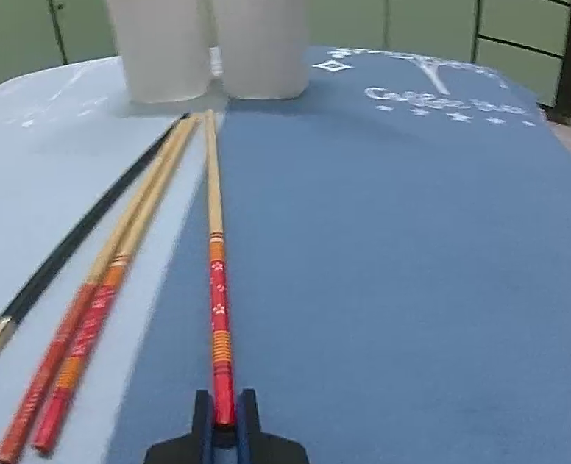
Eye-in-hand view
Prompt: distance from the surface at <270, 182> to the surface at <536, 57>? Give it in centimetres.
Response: 181.9 centimetres.

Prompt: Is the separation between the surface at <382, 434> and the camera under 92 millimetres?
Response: Nope.

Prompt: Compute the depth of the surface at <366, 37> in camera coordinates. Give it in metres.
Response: 1.767 metres.

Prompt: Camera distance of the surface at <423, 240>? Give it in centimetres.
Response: 19.4 centimetres.

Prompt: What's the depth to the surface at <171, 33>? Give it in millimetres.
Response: 301 millimetres.

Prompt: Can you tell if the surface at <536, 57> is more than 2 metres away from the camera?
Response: Nope.

